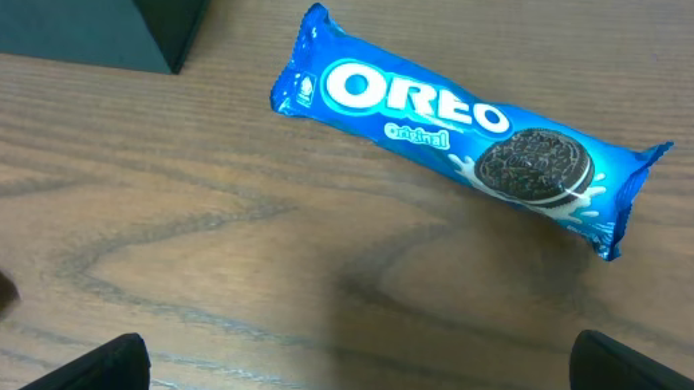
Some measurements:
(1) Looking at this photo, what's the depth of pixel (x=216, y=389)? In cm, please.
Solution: ~18.6 centimeters
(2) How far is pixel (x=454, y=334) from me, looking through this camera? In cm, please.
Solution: ~19.5 centimeters
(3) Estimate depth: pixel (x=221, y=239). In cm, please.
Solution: ~21.5 centimeters
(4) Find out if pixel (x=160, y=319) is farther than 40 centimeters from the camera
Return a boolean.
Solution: false
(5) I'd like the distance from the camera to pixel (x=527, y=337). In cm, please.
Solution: ~19.4 centimeters
